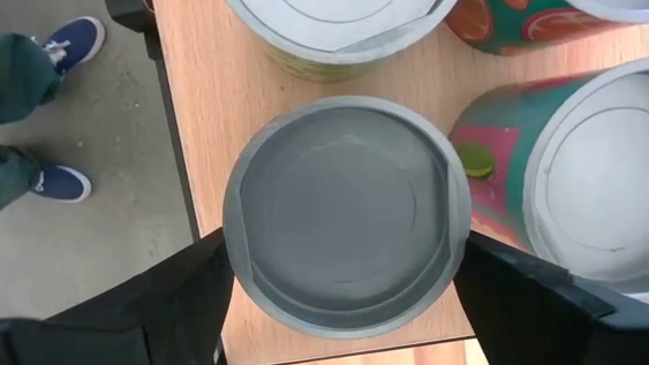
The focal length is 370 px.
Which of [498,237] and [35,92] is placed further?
[35,92]

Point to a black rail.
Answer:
(176, 139)

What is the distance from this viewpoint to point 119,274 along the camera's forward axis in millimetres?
1076

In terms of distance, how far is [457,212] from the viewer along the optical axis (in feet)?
0.32

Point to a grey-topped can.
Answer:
[344,213]

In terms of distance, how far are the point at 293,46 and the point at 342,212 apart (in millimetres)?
44

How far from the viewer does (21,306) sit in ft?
3.56

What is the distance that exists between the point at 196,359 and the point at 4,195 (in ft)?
3.52

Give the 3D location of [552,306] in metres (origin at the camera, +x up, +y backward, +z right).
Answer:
(-0.022, -0.069, 0.041)

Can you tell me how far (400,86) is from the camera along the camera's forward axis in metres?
0.15

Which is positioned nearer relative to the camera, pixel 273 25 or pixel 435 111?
pixel 273 25

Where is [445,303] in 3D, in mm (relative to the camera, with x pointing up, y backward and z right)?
(-51, -159, 51)

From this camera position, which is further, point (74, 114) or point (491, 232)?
point (74, 114)

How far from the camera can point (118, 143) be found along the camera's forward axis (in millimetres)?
1003

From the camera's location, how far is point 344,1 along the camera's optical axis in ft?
0.30

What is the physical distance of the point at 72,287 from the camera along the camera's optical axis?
1079 millimetres

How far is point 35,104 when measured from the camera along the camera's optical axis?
83.8cm

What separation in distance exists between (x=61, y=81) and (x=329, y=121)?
1.14 metres

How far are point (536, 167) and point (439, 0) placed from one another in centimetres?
4.9
